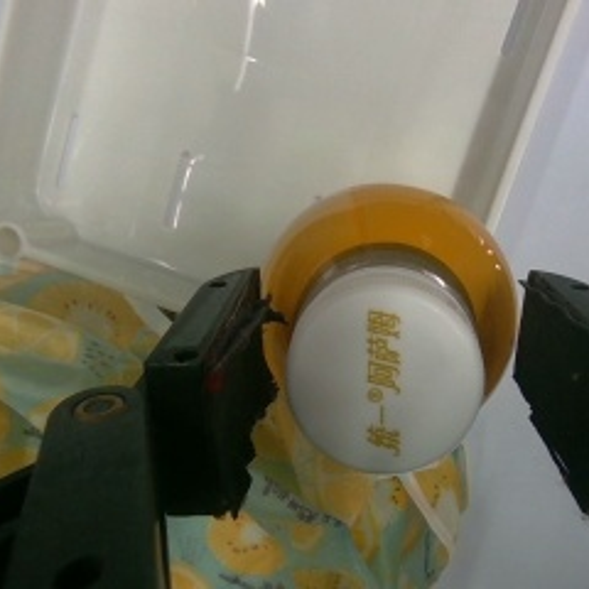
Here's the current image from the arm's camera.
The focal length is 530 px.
Would panning the wrist camera slightly left bring the white bottle cap near (384, 364) nearer the image centre? -> no
To turn away from the small bottle near (388, 281), should the wrist camera pan right or left? -> left
